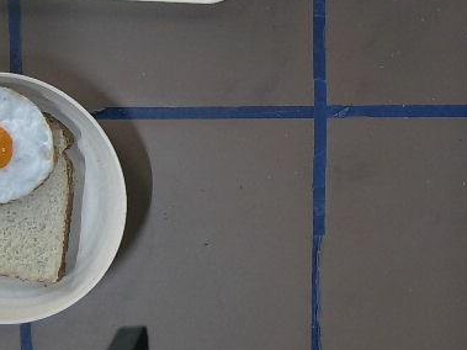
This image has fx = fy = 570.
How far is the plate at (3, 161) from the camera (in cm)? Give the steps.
Actual size ≈ 19.7 cm
Edge pixels: (3, 73), (3, 323)
Size in pixels = 323 − 73 = 250 px
Depth = focal length × actual size / size in pixels = 570 × 19.7 / 250 = 44.9 cm
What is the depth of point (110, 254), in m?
0.445
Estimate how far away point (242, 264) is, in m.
0.471
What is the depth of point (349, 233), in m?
0.468
